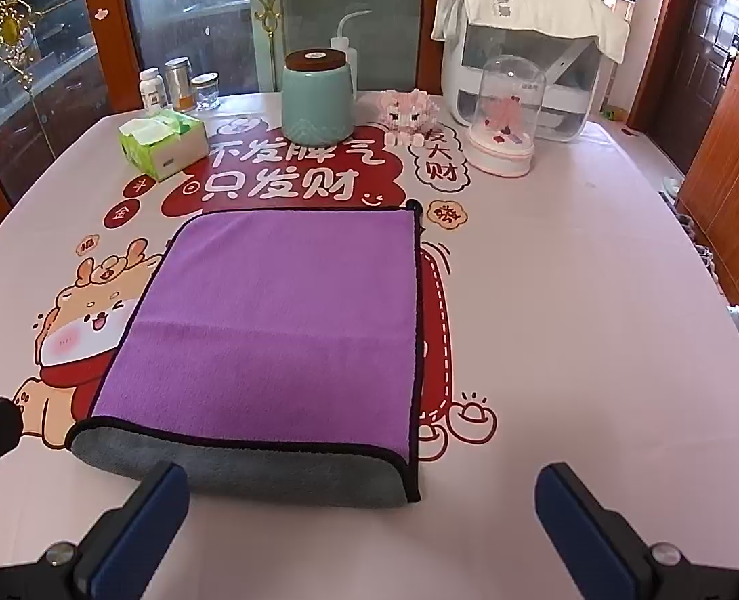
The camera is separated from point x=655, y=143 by 2557 mm.
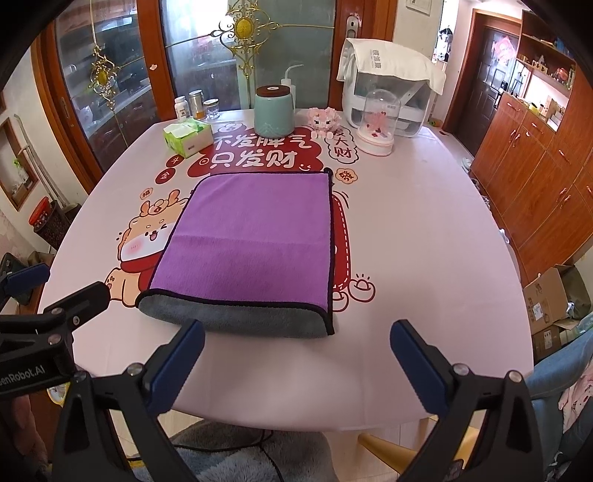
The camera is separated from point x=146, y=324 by 283 mm.
